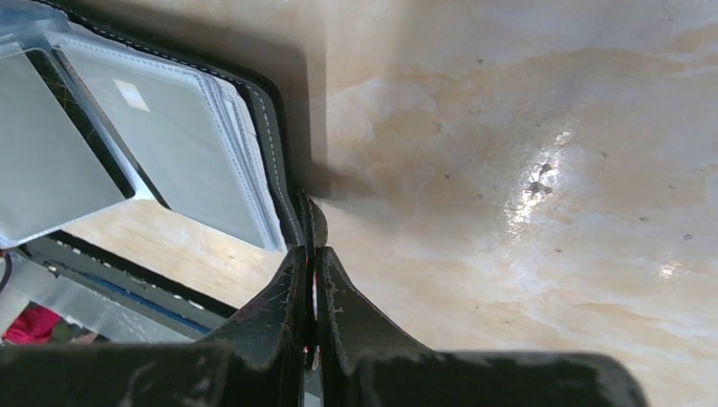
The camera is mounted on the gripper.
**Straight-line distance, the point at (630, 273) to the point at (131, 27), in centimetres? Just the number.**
15.5

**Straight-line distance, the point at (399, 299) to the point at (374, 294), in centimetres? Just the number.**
1.2

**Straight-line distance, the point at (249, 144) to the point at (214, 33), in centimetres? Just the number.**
3.0

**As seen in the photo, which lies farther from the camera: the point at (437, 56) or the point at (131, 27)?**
point at (131, 27)

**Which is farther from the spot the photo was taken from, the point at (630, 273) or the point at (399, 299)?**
point at (399, 299)

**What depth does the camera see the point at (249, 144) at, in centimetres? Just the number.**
12.1

